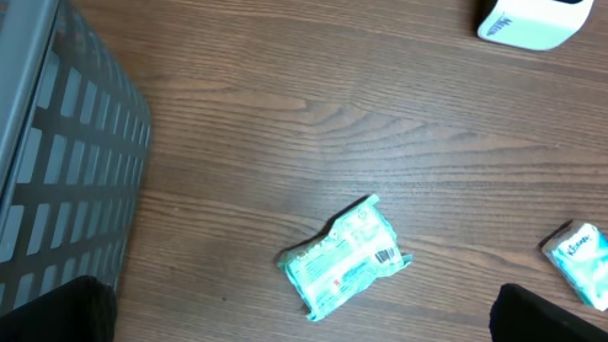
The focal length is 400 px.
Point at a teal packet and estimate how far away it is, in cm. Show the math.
Position in the image: (335, 265)
Endpoints: (295, 288), (391, 228)
Apparent size = sqrt((391 - 295)^2 + (288 - 228)^2) = 113 px
Actual size ≈ 11.0 cm
Distance from the camera = focal length * actual size / apparent size = 400 * 11.0 / 113 = 38.9 cm
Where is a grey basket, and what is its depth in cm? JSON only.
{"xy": [25, 71], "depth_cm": 13.7}
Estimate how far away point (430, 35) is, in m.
0.440
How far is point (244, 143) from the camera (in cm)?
42.0
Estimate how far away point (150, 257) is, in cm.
40.6
